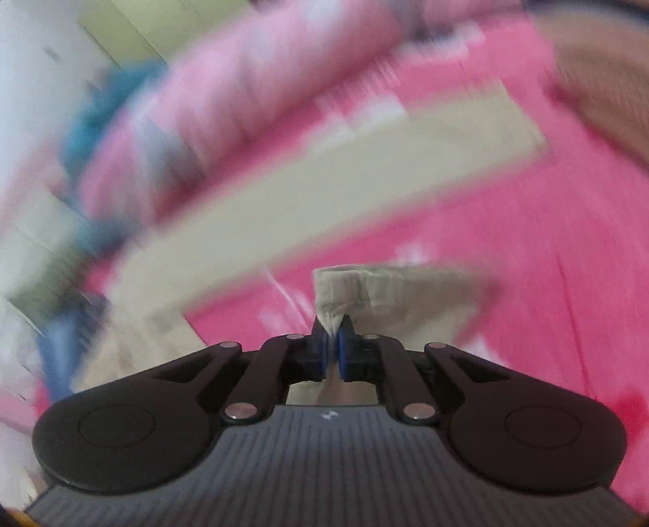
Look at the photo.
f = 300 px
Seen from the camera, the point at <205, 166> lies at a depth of 623 mm.
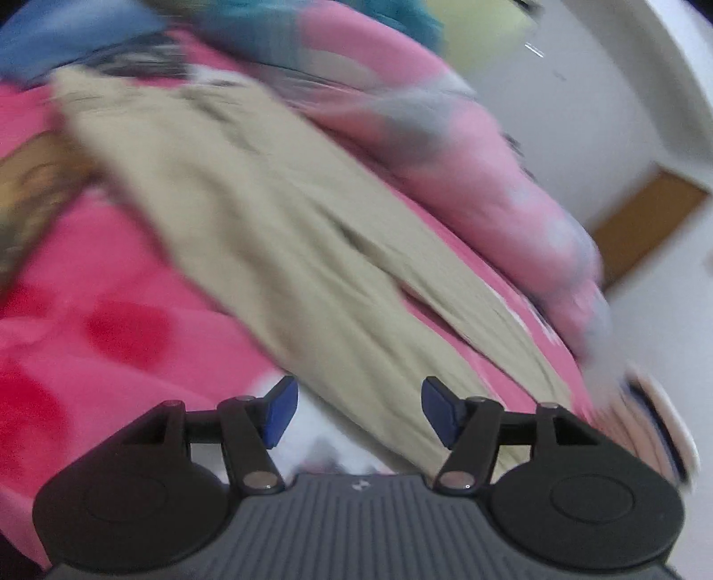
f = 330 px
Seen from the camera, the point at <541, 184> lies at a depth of 2322 mm.
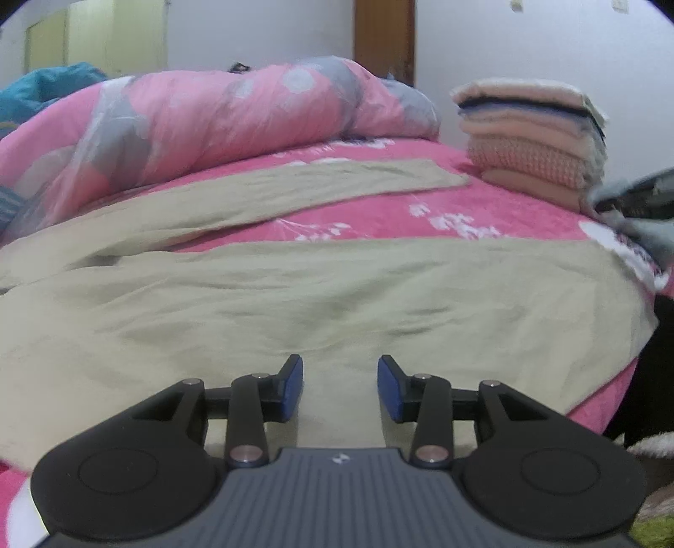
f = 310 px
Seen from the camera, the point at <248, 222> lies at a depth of 374 mm.
